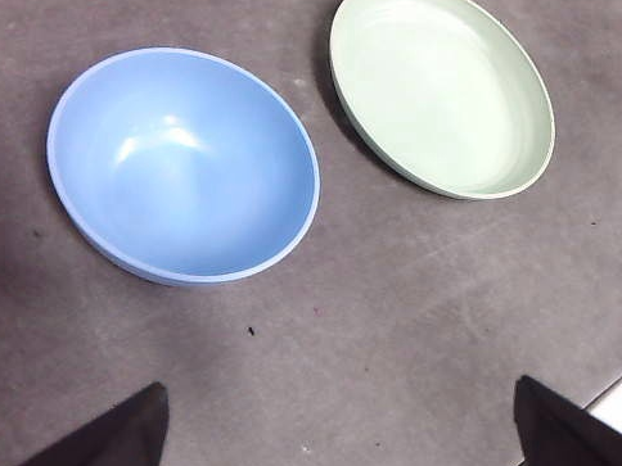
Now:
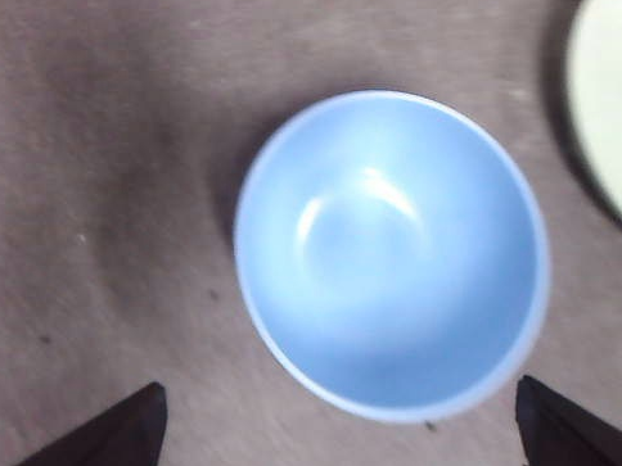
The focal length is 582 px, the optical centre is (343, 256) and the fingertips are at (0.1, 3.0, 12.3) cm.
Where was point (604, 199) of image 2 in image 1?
[375, 152]
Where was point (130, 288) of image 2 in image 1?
out of view
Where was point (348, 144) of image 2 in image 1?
[147, 95]
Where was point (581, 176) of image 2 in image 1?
[356, 140]
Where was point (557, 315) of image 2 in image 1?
[350, 240]
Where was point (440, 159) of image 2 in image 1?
[227, 107]
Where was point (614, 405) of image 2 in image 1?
[405, 305]
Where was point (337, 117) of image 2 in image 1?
[131, 67]
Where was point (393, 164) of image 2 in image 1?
[189, 112]
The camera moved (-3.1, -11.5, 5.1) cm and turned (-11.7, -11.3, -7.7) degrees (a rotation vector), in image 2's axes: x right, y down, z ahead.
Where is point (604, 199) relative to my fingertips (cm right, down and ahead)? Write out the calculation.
In image 1: (375, 152)
Lens distortion: small
Without the rotation = (375, 152) rotated by (11.7, 11.3, 7.7) degrees = (522, 31)
Shift in y = 31 − 199 = -168 px
Pixels from centre = 31 − 256 = -225 px
Depth = (focal length × move down − pixels from centre × move ahead) / shift = (582 × (-11.5) − (-225) × 5.1) / (-168) = (-6693 − (-1147.5)) / (-168) = -5545.5 / (-168) = 33.0 cm
Right of the camera = (x − centre x) × depth / focal length = (604 − 343) × 33.0 / 582 = 14.8 cm
Down from the camera = (y − centre y) × depth / focal length = (199 − 256) × 33.0 / 582 = -3.2 cm
Offset = (right, down, depth) − fingertips = (14.8, -3.2, 33.0) − (0.1, 3.0, 12.3) = (14.7, -6.2, 20.7) cm
Between the fingers? no
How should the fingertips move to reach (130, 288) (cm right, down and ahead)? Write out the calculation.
In image 1: out of view, so can't triangulate
Estimated depth ≈ 26.9 cm
Right of the camera = (x − centre x) × depth / focal length = (130 − 343) × 26.9 / 582 = -9.8 cm
Down from the camera = (y − centre y) × depth / focal length = (288 − 256) × 26.9 / 582 = 1.5 cm
Offset = (right, down, depth) − fingertips = (-9.8, 1.5, 26.9) − (0.1, 3.0, 12.3) = (-9.9, -1.5, 14.6) cm
Between the fingers? no
